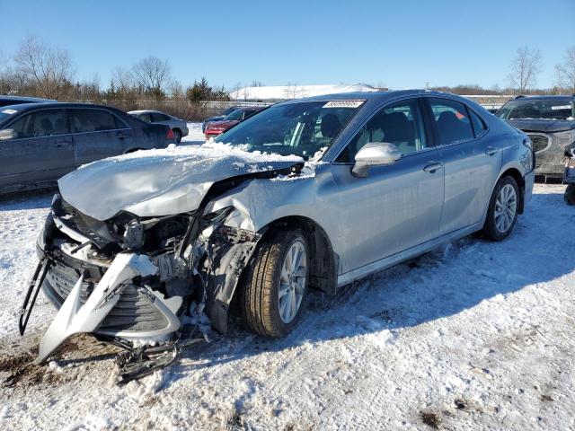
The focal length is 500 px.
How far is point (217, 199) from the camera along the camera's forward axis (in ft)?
9.52

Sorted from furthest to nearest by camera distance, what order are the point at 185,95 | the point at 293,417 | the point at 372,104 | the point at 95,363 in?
the point at 185,95, the point at 372,104, the point at 95,363, the point at 293,417

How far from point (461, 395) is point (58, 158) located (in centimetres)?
704

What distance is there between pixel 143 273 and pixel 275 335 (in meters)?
0.96

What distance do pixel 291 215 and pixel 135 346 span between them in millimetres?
1189

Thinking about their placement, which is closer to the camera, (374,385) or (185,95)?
(374,385)

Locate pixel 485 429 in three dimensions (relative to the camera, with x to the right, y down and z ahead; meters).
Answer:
(0.96, 1.04, 2.40)

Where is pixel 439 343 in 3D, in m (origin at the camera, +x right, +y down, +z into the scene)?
(0.99, 0.83, 3.23)

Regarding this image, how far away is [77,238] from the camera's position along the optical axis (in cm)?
290

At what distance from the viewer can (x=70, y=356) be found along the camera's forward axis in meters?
3.05

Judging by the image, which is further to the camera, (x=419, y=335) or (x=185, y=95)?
(x=185, y=95)

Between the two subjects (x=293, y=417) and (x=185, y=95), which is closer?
(x=293, y=417)

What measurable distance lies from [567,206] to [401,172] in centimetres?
449

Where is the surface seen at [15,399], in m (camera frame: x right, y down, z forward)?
(-1.44, 0.97, 2.62)

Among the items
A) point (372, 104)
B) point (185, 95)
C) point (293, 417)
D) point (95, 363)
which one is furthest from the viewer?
point (185, 95)

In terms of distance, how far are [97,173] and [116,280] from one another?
3.12ft

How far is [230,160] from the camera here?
313 cm

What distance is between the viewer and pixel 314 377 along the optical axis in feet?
9.31

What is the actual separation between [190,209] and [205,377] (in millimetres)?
957

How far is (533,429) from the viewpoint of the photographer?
94.3 inches

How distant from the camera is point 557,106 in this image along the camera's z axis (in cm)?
957

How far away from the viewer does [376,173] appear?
3688mm

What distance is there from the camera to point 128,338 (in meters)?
2.70
